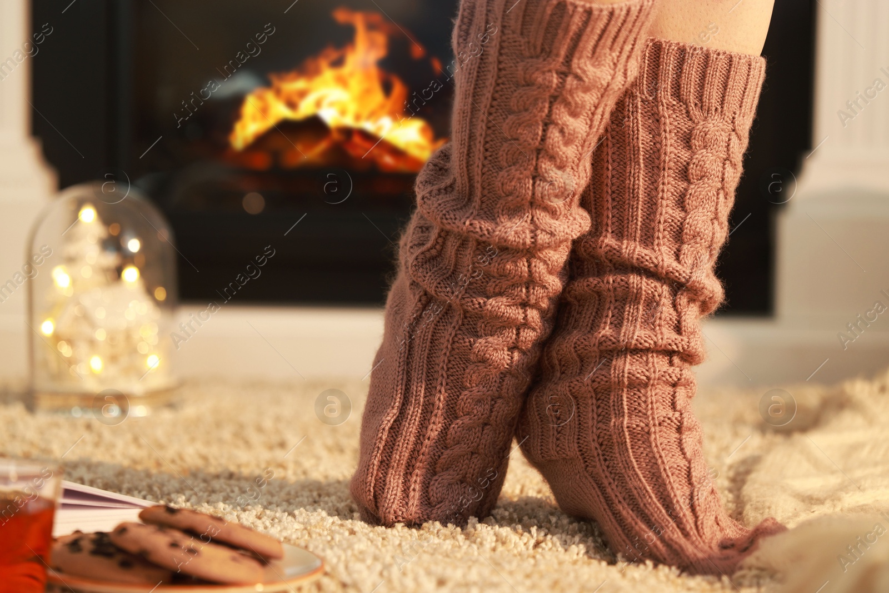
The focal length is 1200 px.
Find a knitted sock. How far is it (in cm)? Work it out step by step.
Location: (650, 315)
Endpoints: (619, 551), (681, 44)
Span in pixels = √((681 − 619)² + (551 − 44)²) = 511 px
Actual span ≈ 33.8 cm
Distance = focal length × actual span ÷ span in pixels = 1200 × 33.8 ÷ 511 = 79.4 cm
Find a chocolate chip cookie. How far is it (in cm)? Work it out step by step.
Location: (188, 553)
Endpoints: (111, 532), (262, 576)
Span in pixels = √((262 − 111)² + (576 − 532)²) = 157 px
Actual span ≈ 8.7 cm
Distance = focal length × actual span ÷ span in pixels = 1200 × 8.7 ÷ 157 = 66.5 cm
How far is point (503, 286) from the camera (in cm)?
78.9
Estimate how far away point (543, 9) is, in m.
0.733
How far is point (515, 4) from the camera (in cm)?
74.4
